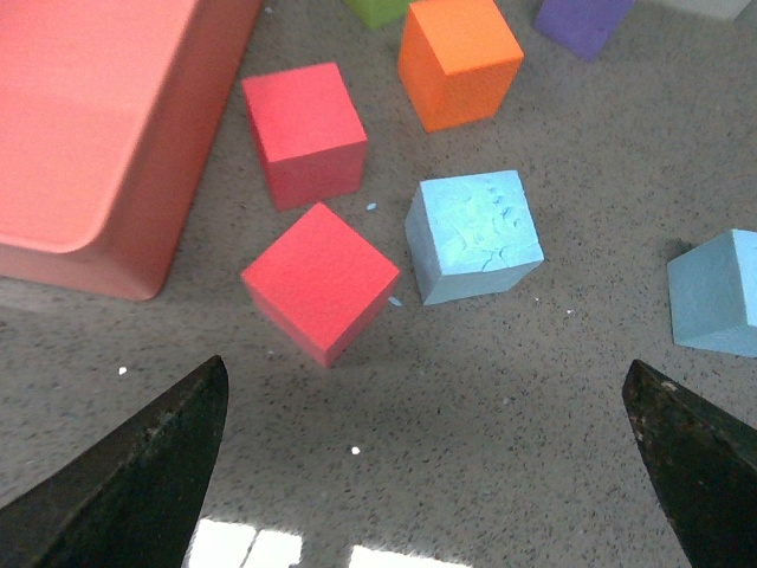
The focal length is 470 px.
Query: Say whether the arm needs to shift left or right to align with the red cube @ (309, 135).
Result: Left
Query: Could you estimate how far the red cube @ (309, 135) is from the camera?
Result: Around 27.1 cm
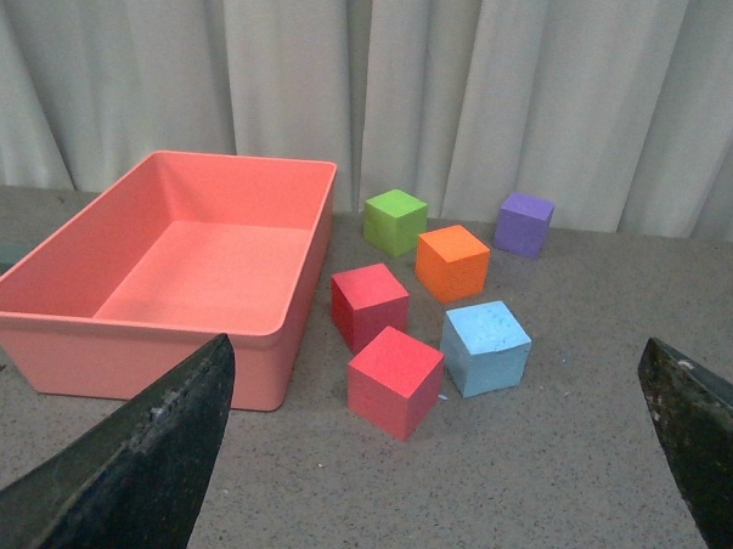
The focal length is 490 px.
Query: Could you estimate how far the red cube @ (395, 375) is from the camera?
Result: Around 39.0 cm
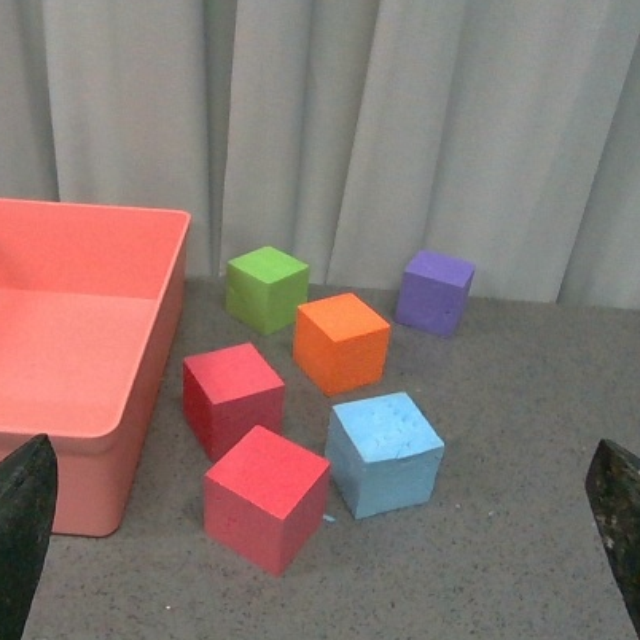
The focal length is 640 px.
Query: Could you estimate how far the red cube @ (265, 492) is from the camera?
Result: Around 38.9 cm
